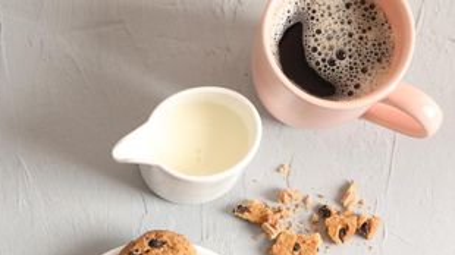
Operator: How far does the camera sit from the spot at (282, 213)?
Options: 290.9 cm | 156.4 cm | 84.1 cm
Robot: 84.1 cm
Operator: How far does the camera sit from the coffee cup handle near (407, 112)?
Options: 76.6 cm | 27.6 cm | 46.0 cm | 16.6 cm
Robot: 76.6 cm
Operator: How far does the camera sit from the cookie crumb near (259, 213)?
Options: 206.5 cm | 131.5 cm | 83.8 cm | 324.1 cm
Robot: 83.8 cm
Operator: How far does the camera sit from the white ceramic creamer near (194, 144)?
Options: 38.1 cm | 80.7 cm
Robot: 80.7 cm
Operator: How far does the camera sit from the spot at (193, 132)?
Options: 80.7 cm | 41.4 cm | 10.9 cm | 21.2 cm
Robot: 80.7 cm
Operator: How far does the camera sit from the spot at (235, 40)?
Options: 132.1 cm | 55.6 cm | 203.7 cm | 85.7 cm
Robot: 85.7 cm
